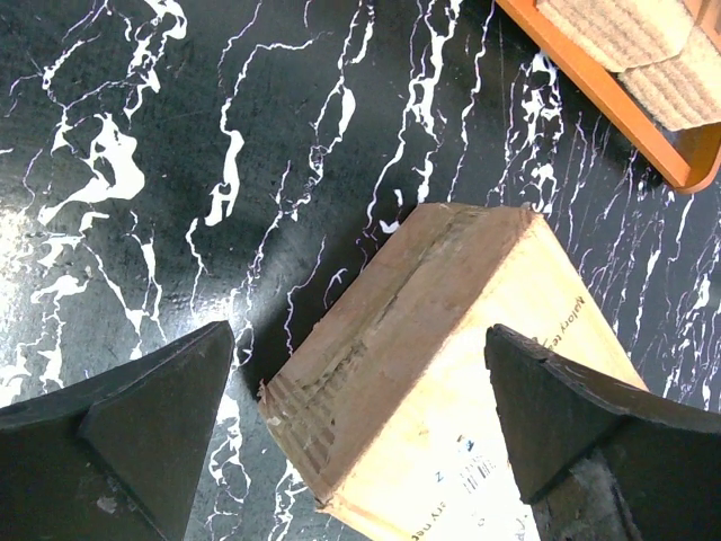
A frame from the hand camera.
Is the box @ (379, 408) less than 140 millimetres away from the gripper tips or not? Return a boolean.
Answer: true
